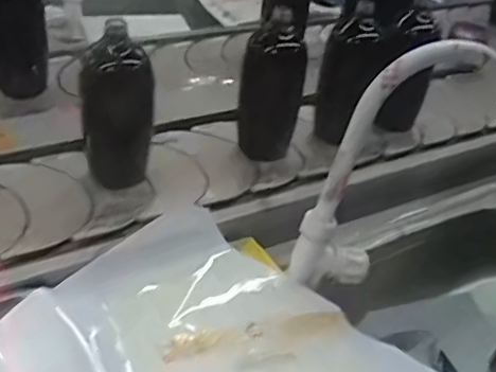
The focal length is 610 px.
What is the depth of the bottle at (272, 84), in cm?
80.9
